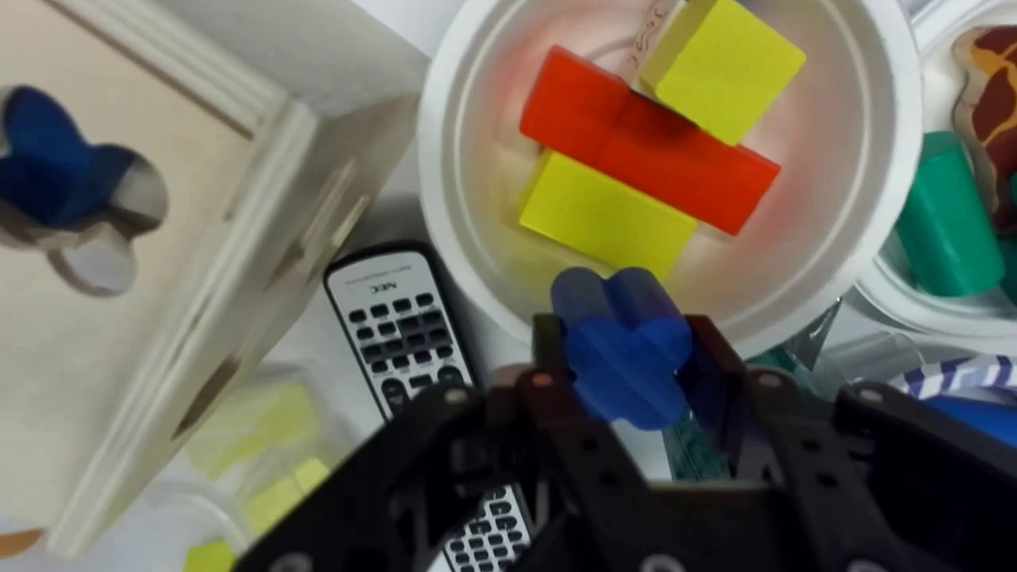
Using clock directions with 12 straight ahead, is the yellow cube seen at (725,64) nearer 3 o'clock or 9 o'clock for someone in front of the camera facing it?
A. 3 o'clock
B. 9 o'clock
B. 9 o'clock

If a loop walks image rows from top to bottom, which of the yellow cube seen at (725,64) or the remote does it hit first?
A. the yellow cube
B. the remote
A. the yellow cube

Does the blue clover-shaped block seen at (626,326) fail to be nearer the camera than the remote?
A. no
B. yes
A. no

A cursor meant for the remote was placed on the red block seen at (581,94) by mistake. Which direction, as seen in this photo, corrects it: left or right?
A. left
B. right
A. left

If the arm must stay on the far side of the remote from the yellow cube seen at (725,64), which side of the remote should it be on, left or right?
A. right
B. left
B. left

